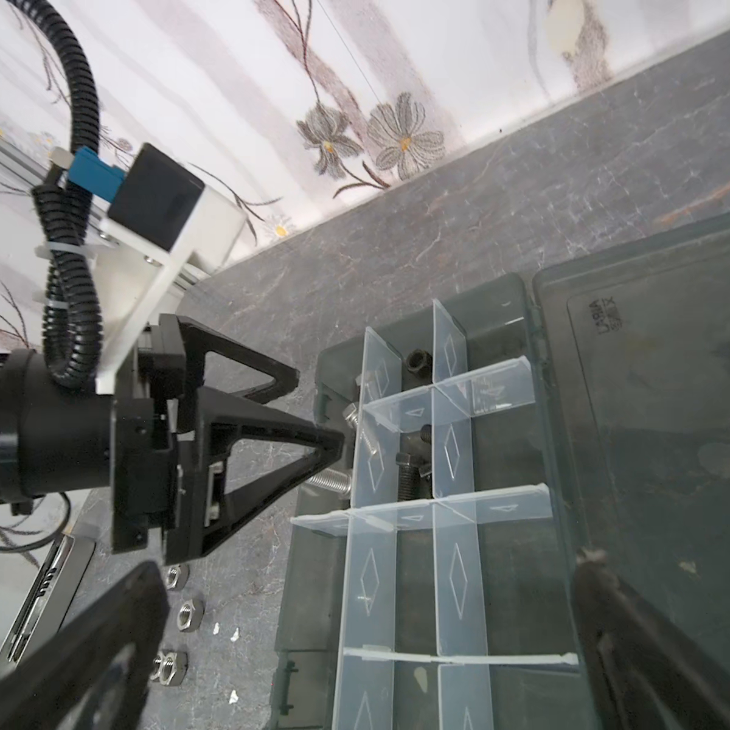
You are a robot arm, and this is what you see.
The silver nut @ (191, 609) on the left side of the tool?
Yes.
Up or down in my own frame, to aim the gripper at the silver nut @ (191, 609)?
Down.
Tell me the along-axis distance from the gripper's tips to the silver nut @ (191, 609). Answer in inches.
7.5 inches.
